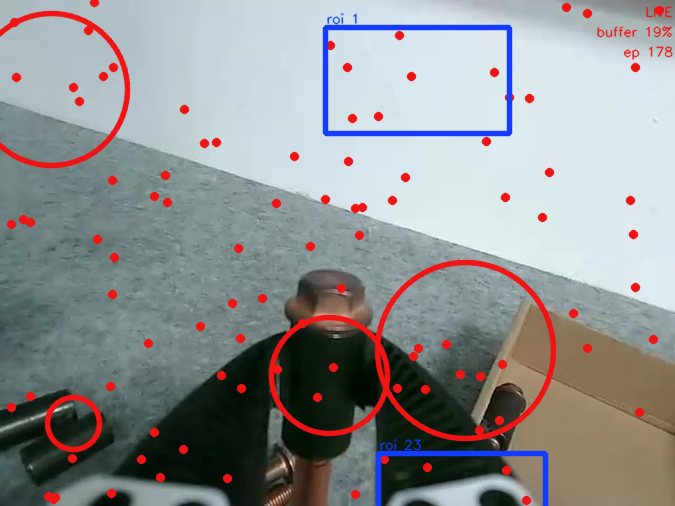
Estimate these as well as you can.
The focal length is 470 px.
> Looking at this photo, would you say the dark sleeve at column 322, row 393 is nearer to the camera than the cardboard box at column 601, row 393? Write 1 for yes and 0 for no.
1
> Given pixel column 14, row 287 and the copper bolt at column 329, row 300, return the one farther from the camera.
pixel column 14, row 287
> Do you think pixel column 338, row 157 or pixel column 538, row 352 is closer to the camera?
pixel column 538, row 352
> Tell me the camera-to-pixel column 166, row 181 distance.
approximately 18.7 inches
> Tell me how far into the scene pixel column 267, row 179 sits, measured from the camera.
approximately 20.2 inches
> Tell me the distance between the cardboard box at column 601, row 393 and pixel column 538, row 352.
approximately 1.8 inches
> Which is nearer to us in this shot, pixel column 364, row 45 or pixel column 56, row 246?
pixel column 56, row 246
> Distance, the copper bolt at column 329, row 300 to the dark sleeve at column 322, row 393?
approximately 0.9 inches
